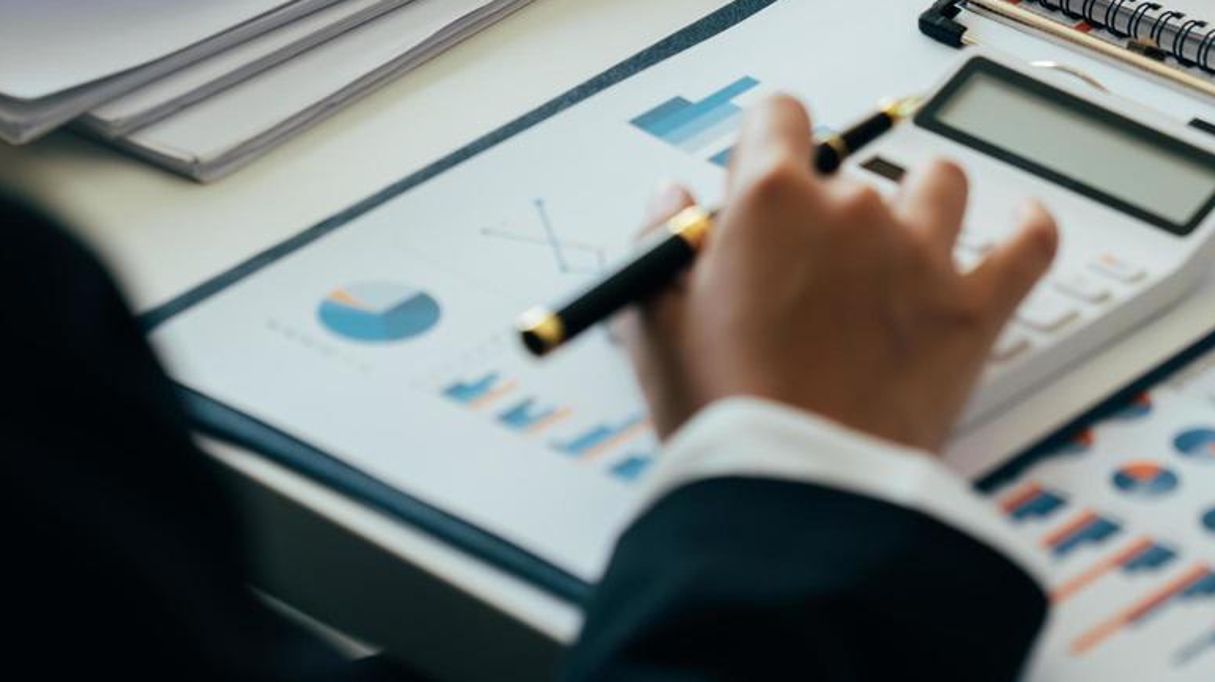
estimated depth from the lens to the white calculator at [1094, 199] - 935 mm
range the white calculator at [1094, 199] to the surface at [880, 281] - 80 mm
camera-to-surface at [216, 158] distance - 968 mm
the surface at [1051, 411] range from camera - 886 mm
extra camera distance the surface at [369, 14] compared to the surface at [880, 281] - 148 mm
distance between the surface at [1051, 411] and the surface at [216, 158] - 239 mm
